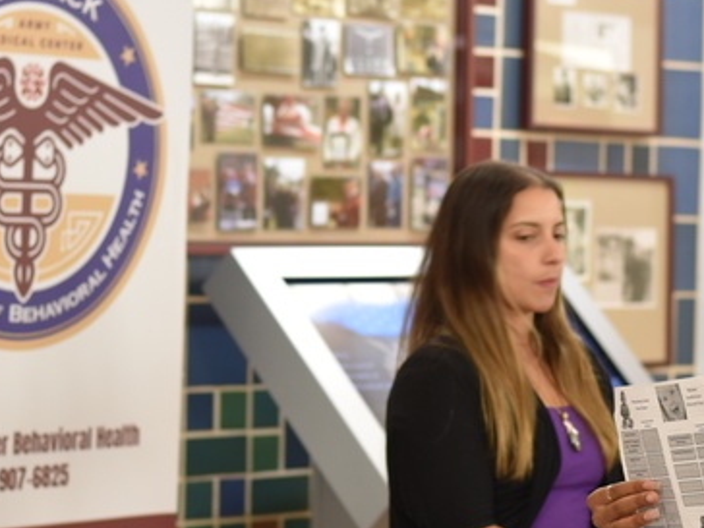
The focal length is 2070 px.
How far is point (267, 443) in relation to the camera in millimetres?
5082

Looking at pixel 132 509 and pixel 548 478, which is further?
pixel 132 509

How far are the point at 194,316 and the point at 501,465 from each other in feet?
5.50

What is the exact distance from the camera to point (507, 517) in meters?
3.42

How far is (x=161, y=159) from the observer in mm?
4157

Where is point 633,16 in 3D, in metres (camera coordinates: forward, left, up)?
(5.71, -0.78, 0.68)

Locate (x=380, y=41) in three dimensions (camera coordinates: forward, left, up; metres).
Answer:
(5.25, -0.07, 0.56)

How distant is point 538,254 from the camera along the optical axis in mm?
3555

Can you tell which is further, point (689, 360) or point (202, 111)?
point (689, 360)

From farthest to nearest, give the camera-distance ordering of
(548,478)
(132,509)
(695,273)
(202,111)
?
(695,273)
(202,111)
(132,509)
(548,478)

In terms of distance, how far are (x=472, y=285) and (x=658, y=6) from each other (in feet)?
8.02

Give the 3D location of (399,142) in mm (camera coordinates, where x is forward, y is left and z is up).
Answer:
(5266, -121, 308)

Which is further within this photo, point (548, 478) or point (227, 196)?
point (227, 196)

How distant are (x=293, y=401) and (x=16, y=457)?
72 centimetres

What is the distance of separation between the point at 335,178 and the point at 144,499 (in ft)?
4.14

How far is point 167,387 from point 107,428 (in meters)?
0.17

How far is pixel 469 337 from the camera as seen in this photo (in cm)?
348

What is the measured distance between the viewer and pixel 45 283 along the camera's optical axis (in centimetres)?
397

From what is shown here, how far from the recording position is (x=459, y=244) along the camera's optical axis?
11.7ft

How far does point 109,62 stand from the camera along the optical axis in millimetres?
4081

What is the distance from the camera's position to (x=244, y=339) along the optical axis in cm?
462

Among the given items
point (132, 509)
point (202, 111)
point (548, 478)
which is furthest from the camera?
point (202, 111)

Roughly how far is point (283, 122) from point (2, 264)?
4.21ft
